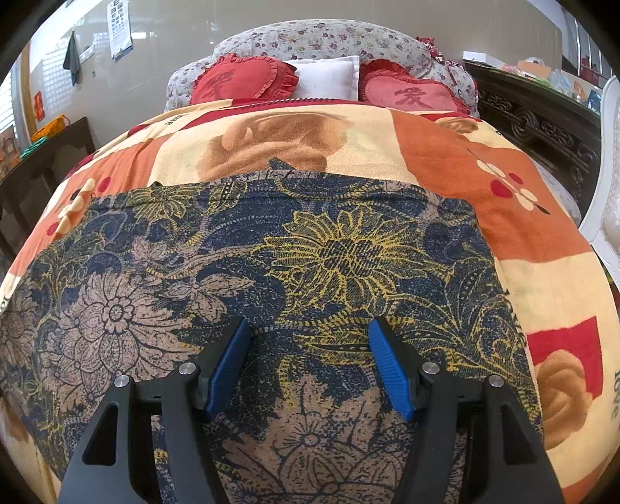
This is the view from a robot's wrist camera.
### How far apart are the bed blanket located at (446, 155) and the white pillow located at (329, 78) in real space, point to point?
59.9 cm

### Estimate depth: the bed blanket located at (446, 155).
22.9 cm

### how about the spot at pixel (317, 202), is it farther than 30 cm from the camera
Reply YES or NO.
NO

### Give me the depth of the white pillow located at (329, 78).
59.9 cm

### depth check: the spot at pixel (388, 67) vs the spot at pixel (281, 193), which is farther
the spot at pixel (388, 67)

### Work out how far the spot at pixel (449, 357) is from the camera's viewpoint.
9.8 cm

